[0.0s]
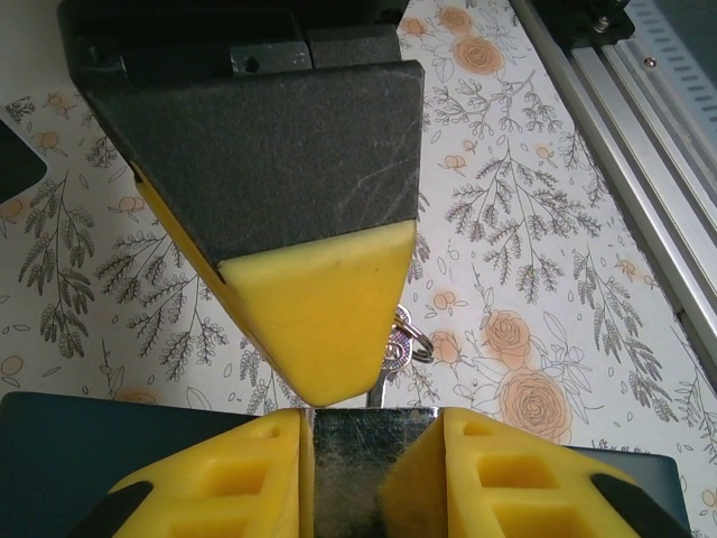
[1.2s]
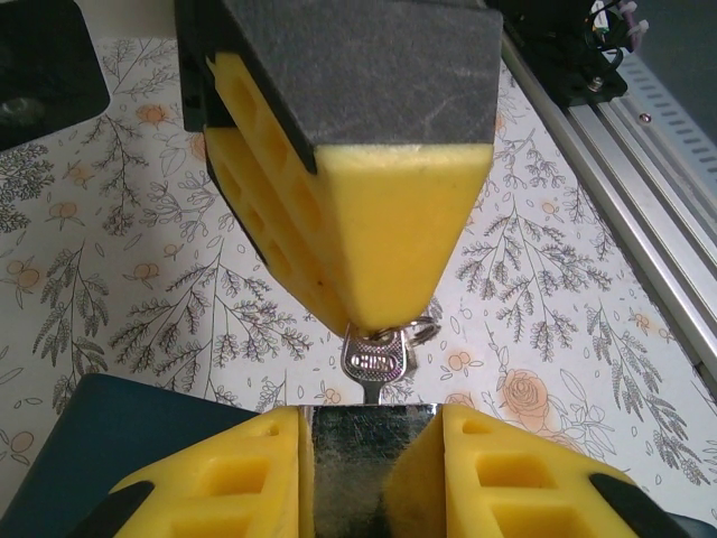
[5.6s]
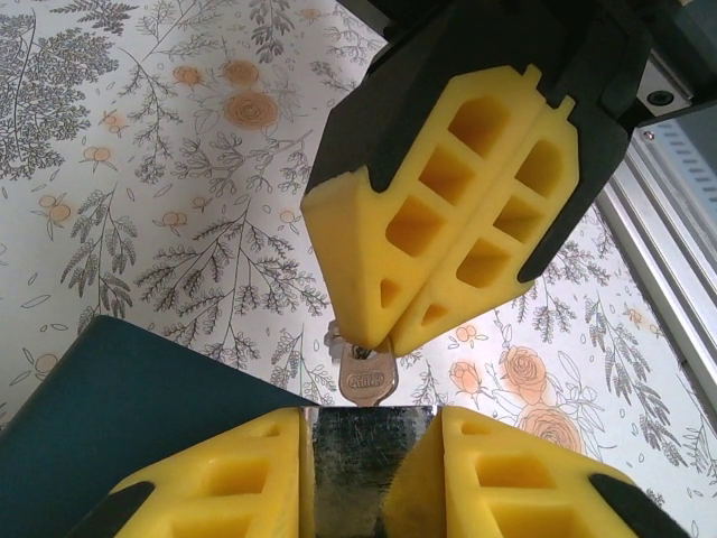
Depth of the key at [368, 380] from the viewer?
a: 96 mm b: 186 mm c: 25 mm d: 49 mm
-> a
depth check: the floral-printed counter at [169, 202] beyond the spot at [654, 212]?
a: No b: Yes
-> a
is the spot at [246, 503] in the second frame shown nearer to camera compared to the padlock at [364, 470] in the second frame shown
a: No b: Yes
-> b
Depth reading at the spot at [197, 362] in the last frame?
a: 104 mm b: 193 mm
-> a
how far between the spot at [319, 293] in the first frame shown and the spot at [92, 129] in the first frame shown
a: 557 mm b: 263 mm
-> b
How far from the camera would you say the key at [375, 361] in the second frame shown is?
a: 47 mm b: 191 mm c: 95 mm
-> c
